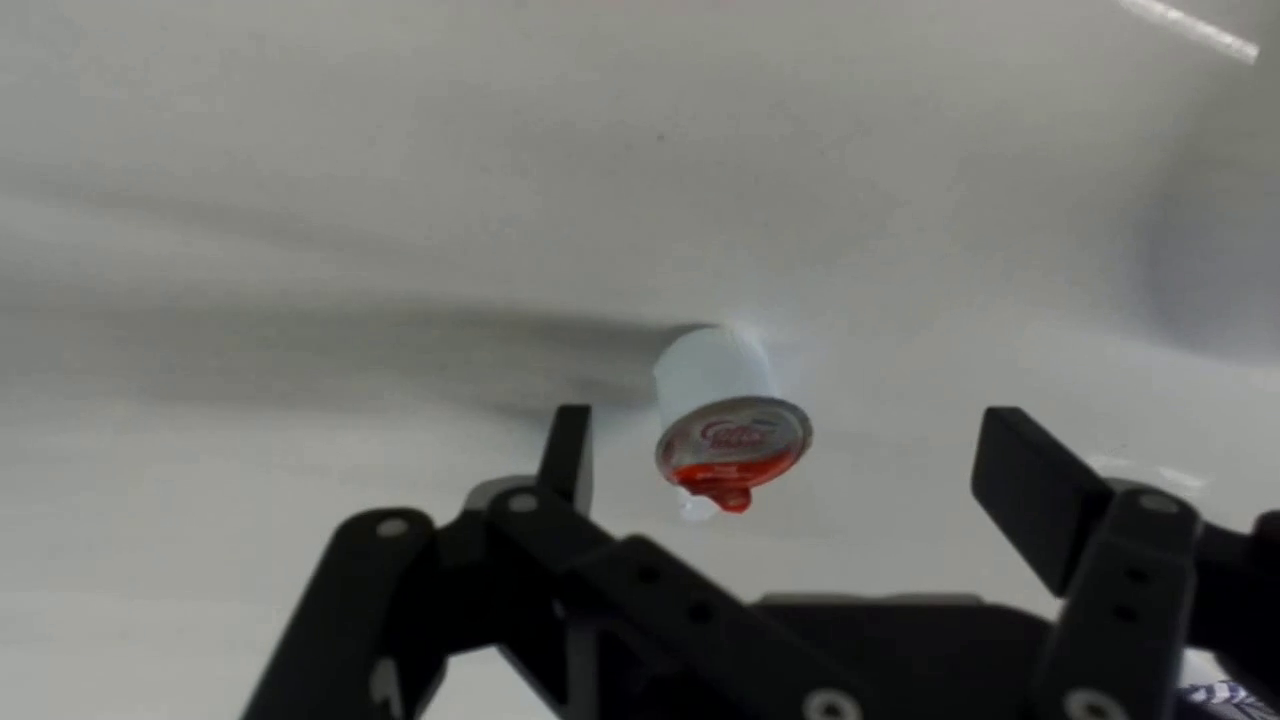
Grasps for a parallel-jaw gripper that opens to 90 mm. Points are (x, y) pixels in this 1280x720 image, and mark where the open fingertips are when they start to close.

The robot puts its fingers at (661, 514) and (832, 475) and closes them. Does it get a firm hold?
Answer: No

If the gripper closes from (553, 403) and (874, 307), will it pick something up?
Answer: Yes

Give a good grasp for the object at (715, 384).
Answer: [[607, 420], [840, 371]]

